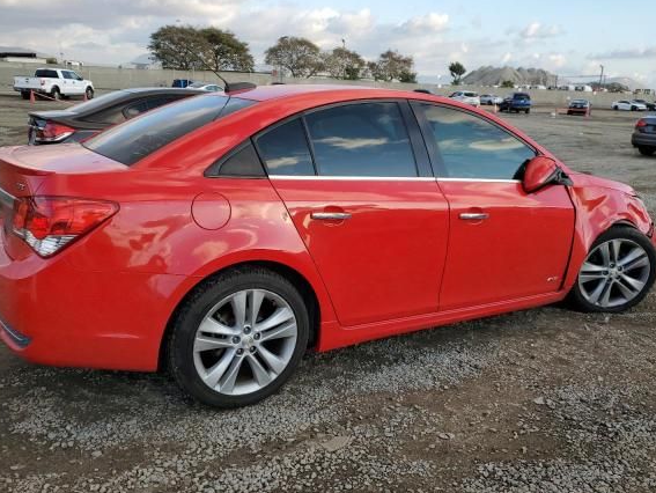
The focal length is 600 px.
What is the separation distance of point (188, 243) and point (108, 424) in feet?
3.21

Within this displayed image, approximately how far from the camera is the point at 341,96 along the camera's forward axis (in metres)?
3.34

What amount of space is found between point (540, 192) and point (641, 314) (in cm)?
150

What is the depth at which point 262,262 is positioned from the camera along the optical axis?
9.59 ft

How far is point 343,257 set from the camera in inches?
122

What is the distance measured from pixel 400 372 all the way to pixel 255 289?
1.12 m

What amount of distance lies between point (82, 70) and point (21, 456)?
56.2 meters

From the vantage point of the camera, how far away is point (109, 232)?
2603mm

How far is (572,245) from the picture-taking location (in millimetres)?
4010

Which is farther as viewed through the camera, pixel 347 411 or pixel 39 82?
pixel 39 82

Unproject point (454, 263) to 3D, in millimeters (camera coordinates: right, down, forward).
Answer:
(737, 98, 3493)

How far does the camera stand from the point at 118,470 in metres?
2.54

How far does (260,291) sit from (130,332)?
62 cm

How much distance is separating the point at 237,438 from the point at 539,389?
5.61 ft

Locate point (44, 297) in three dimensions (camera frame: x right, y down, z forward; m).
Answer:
(-1.22, 0.22, 2.59)

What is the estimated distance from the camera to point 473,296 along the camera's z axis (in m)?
3.67

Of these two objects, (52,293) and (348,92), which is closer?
(52,293)

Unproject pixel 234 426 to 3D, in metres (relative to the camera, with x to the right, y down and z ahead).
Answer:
(-0.45, 0.87, 2.90)

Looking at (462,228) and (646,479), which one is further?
(462,228)

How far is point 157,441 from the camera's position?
108 inches

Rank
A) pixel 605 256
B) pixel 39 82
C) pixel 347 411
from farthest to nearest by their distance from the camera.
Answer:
1. pixel 39 82
2. pixel 605 256
3. pixel 347 411

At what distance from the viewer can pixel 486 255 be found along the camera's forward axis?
11.8 feet

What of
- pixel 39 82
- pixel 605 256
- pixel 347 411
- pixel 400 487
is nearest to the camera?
pixel 400 487
